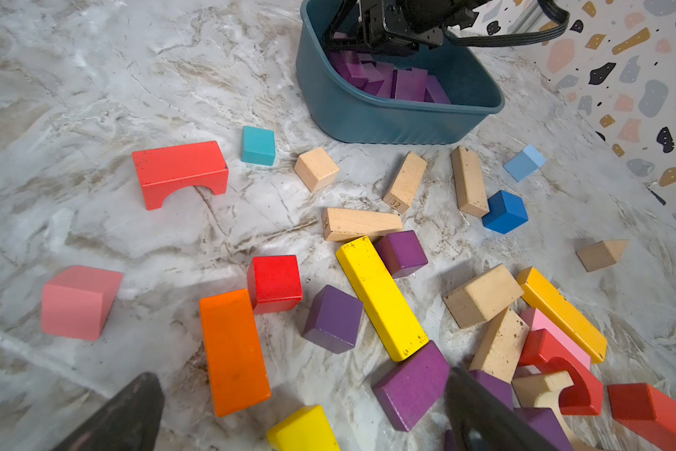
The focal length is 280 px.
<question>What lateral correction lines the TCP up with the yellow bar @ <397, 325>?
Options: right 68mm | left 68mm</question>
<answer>right 68mm</answer>
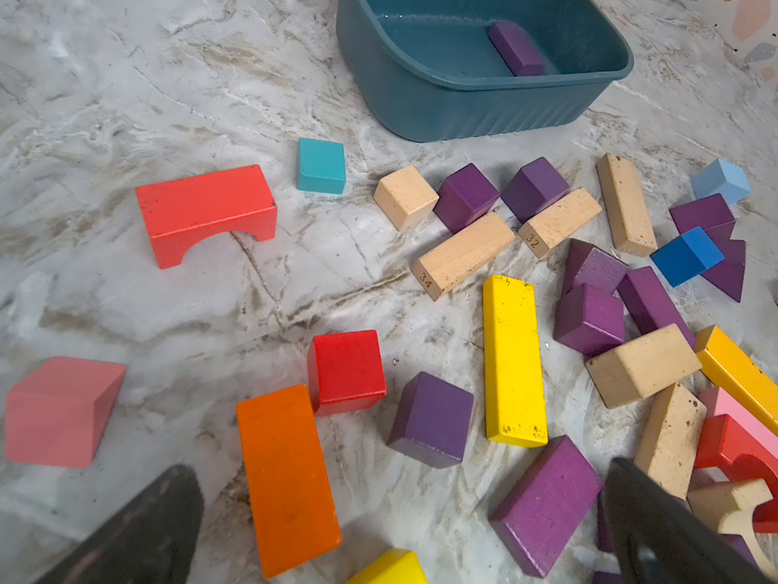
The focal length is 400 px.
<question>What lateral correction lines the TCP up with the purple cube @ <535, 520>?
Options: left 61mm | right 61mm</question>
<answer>right 61mm</answer>
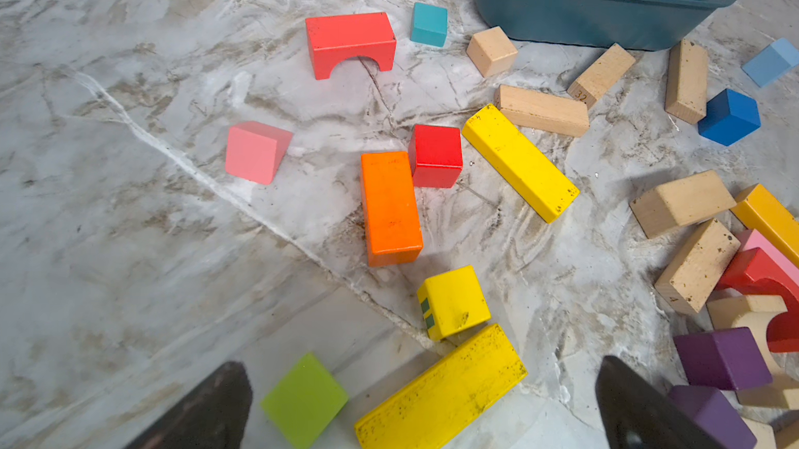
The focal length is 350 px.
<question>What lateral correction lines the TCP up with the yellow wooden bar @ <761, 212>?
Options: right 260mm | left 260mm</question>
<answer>right 260mm</answer>
